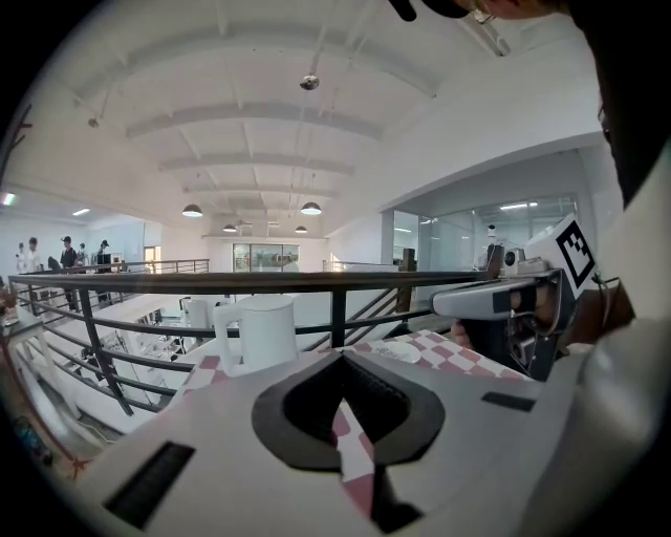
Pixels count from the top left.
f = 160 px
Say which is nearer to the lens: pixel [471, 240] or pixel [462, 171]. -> Pixel [462, 171]
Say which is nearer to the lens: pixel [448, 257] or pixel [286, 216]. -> Pixel [448, 257]
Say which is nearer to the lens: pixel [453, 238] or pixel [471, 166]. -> Pixel [471, 166]
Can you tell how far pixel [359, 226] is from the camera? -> 4.38 m
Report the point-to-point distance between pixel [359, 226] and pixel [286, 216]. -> 2.97 m
